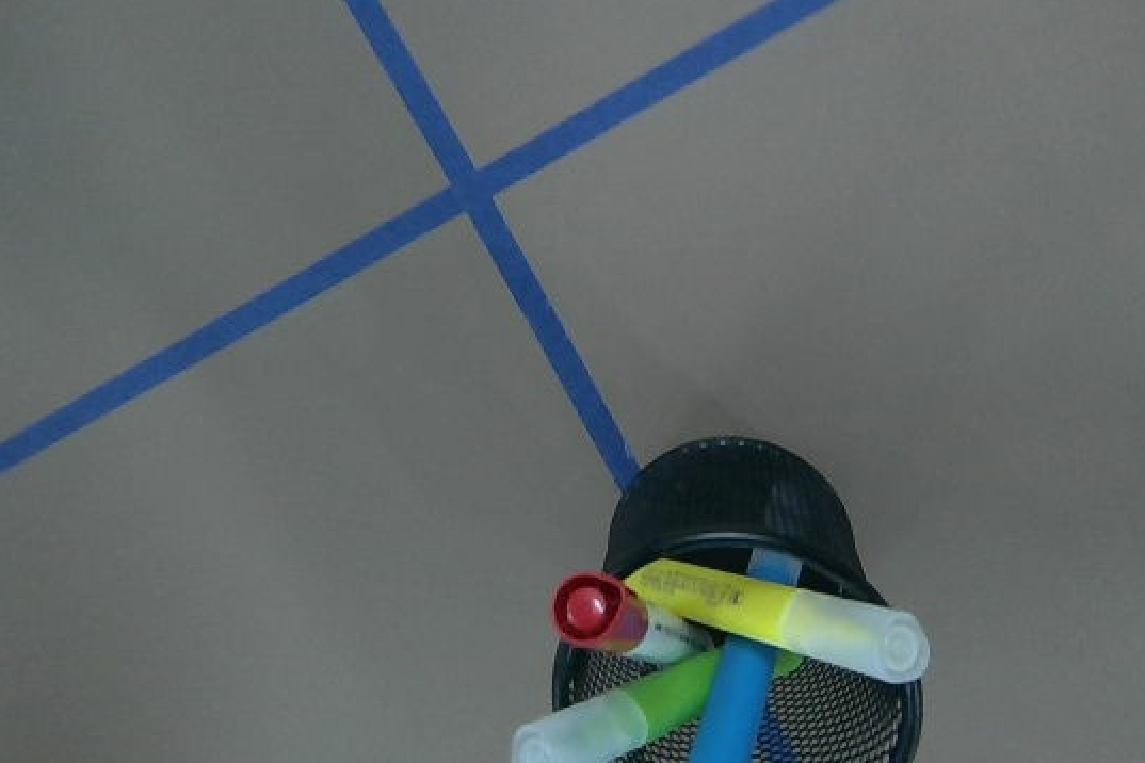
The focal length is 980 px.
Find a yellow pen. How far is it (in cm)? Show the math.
Location: (873, 640)
Edges: (643, 567), (928, 657)
Apparent size = √((928 - 643)² + (657 - 567)²) = 299 px
Real size ≈ 7.1 cm
Distance from the camera = focal length · real size / apparent size = 980 · 7.1 / 299 = 23.3 cm
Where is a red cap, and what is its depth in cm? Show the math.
Location: (598, 612)
Edges: (600, 574), (600, 648)
Apparent size = 648 - 574 = 74 px
Real size ≈ 1.5 cm
Distance from the camera = focal length · real size / apparent size = 980 · 1.5 / 74 = 19.9 cm
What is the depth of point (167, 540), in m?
0.357
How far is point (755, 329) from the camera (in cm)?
31.8
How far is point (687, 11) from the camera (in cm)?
30.4
